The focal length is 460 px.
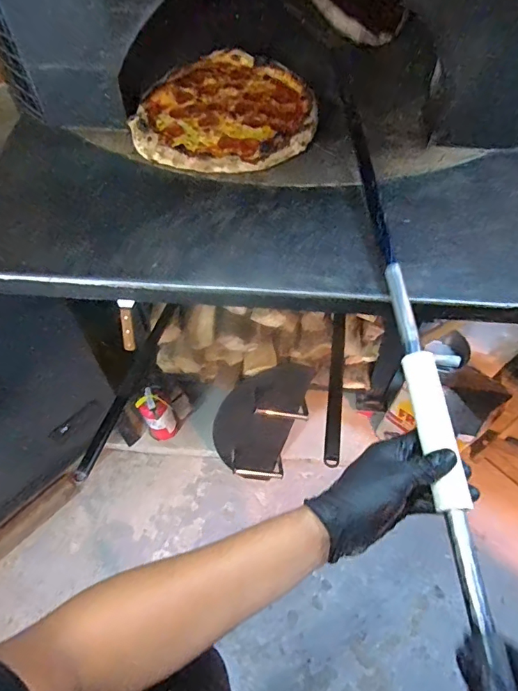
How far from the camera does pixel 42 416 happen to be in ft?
3.961

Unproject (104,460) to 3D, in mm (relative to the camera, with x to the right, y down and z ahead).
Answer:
(-539, 400, 1610)

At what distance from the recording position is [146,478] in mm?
1590

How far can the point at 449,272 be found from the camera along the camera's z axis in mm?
561

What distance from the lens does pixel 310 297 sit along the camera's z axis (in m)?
0.541

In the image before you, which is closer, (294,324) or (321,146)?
(321,146)

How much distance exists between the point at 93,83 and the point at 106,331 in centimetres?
66.9

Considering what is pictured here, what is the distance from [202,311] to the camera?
3.736ft

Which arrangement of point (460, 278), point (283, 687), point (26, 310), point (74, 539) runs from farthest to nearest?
point (74, 539)
point (283, 687)
point (26, 310)
point (460, 278)

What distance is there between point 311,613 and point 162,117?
4.434ft

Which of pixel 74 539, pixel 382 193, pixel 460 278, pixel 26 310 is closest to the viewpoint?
pixel 460 278

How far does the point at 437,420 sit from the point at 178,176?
46.5 centimetres

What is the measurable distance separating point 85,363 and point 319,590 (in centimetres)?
95.8

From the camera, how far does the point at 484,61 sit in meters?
0.590

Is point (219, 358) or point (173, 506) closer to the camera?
point (219, 358)

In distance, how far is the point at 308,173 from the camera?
26.07 inches

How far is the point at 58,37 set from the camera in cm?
61.8

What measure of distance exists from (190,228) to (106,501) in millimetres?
1241

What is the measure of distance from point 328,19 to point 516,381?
143.7 centimetres

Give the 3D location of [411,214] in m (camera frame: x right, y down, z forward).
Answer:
(0.206, -0.178, 0.624)

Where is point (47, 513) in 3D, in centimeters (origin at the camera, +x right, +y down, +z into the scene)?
(-68.0, 53.9, 148.4)

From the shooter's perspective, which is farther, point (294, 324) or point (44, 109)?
point (294, 324)

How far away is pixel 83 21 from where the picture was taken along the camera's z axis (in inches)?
23.54
